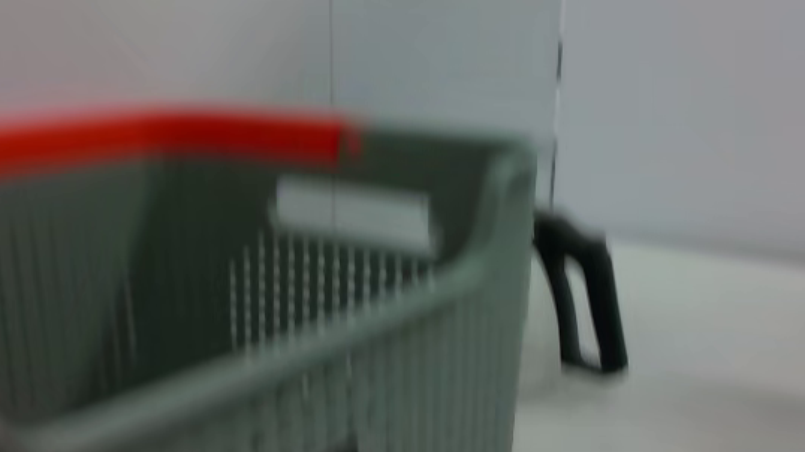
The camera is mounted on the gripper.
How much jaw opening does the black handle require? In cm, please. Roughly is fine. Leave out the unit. 4
